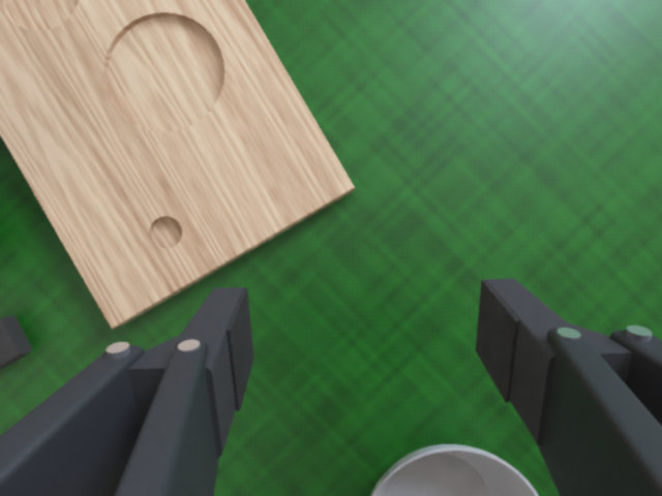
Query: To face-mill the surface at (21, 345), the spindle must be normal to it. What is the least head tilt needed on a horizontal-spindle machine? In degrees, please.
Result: about 1 deg
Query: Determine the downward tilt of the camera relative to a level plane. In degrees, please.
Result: about 89 deg
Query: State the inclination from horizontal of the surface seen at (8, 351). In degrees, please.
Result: about 4 deg
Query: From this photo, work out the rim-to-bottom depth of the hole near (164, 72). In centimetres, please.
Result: about 0.3 centimeters
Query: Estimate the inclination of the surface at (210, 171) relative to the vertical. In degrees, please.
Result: about 90 deg
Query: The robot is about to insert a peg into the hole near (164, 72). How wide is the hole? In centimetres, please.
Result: about 5.0 centimeters
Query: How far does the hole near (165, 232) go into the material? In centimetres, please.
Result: about 0.4 centimeters
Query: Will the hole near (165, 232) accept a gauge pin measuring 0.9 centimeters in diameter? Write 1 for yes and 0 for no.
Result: 1
